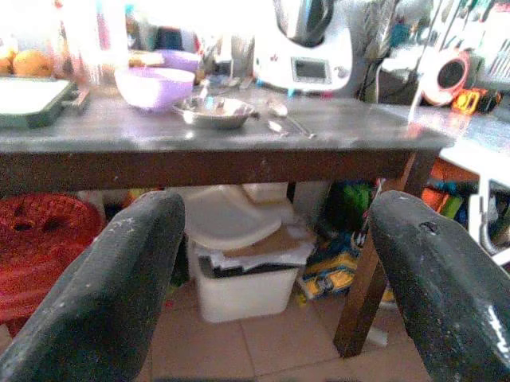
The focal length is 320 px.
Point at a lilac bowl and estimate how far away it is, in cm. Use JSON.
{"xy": [151, 89], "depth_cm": 53.6}
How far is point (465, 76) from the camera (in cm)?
90.9
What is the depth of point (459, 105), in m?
0.946
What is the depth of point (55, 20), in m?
0.682
